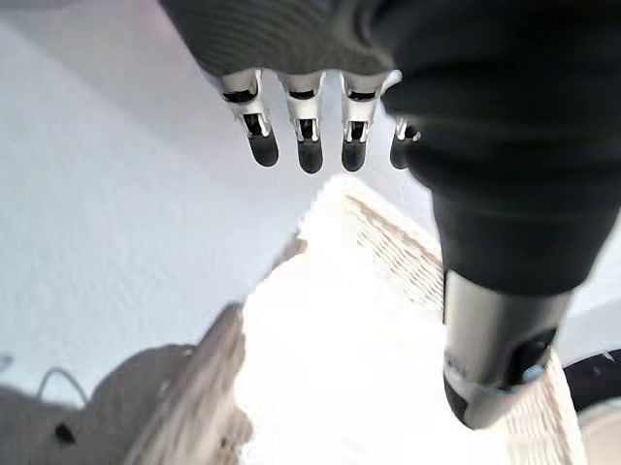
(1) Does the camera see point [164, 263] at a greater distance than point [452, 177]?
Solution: yes
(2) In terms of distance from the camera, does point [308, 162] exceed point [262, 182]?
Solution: no
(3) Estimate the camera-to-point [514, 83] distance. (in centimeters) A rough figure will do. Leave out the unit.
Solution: 5
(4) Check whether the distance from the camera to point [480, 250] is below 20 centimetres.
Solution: yes
